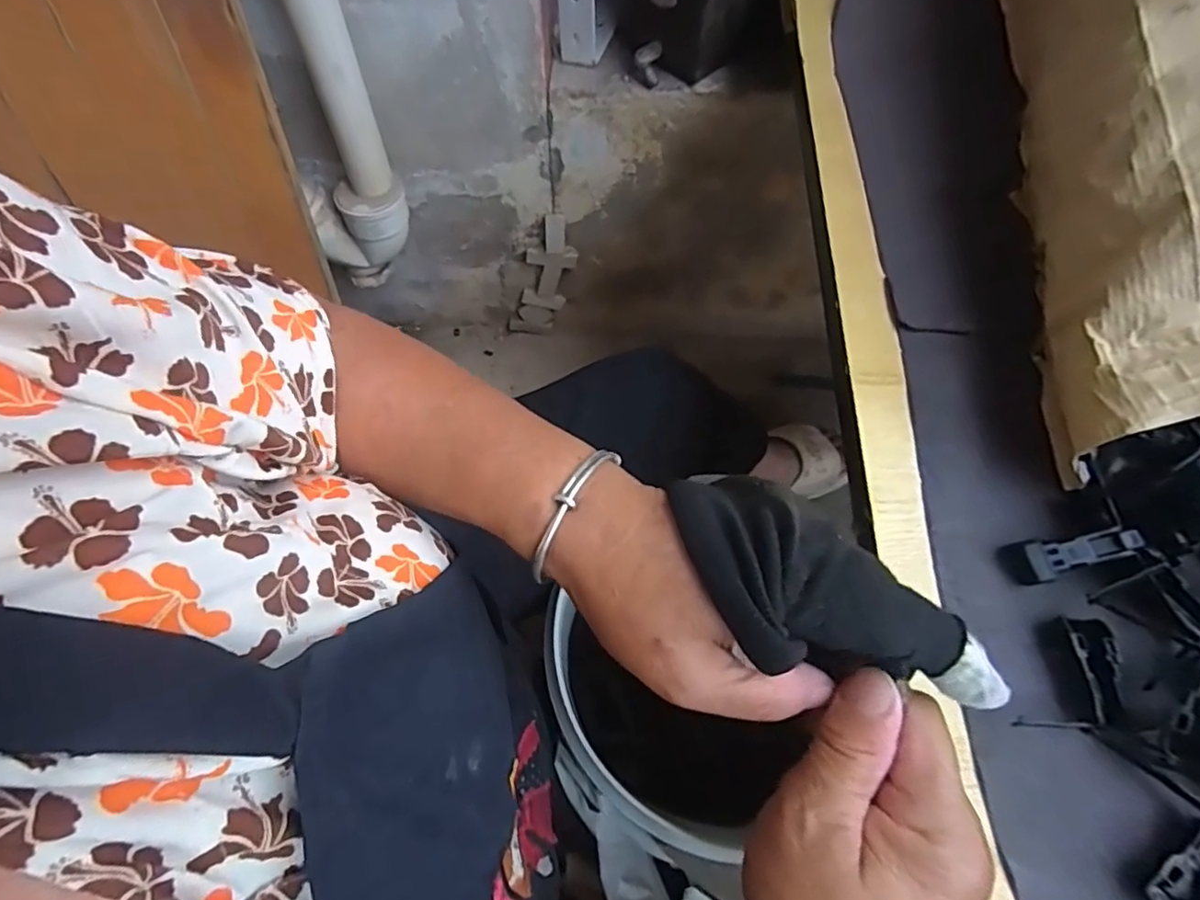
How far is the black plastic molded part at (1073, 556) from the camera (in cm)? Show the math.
Endpoints: (1005, 565), (1146, 545)
Physical size ≈ 6.8 cm
Apparent size = √((1146 - 1005)² + (565 - 545)²) = 142 px
Focal length ≈ 610 px
Depth = focal length · physical size / apparent size = 610 · 6.8 / 142 = 29.2 cm
